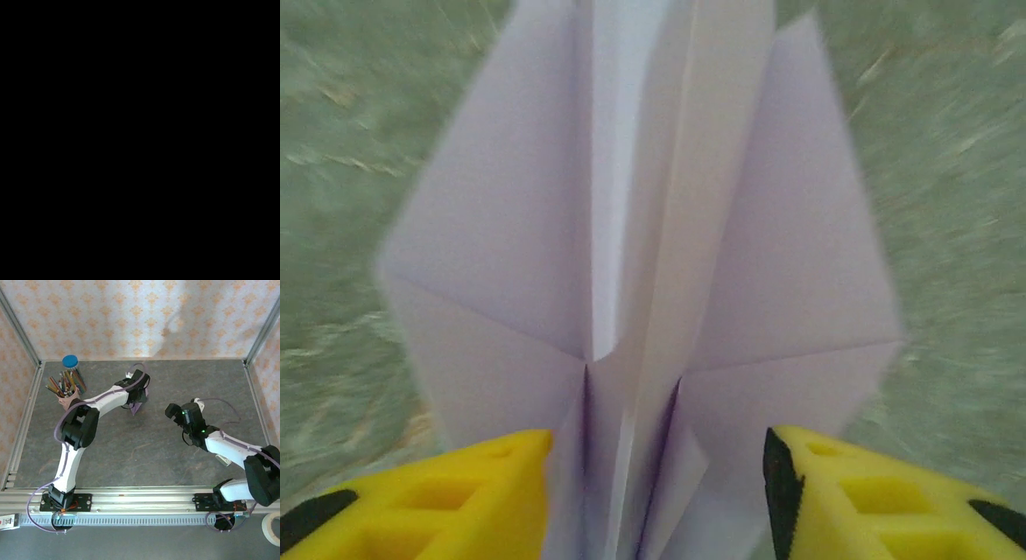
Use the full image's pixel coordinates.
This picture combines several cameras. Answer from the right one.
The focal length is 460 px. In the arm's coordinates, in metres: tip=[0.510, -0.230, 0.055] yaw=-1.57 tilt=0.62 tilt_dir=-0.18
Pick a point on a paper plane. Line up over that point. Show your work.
Paper plane: pixel (665, 233)
Where the gripper would land: (641, 431)
Error right in the image ~ 0.006 m
Error up in the image ~ 0.052 m
Image right, in the arm's axes = (cos(yaw), sin(yaw)) = (cos(-1.57), sin(-1.57)) = (0.001, -1.000)
Image up, in the arm's axes = (-sin(yaw), cos(yaw)) = (1.000, 0.001)
Move = error right * image right + error up * image up = 0.006 * (0.001, -1.000) + 0.052 * (1.000, 0.001) = (0.052, -0.006) m
Goal = tip + move = (0.510, -0.230) + (0.052, -0.006) = (0.562, -0.236) m
Distance to move = sqrt(0.052**2 + (-0.006)**2) = 0.052 m
Already lined up (within 0.02 m)? 0.052 >= 0.02, so no
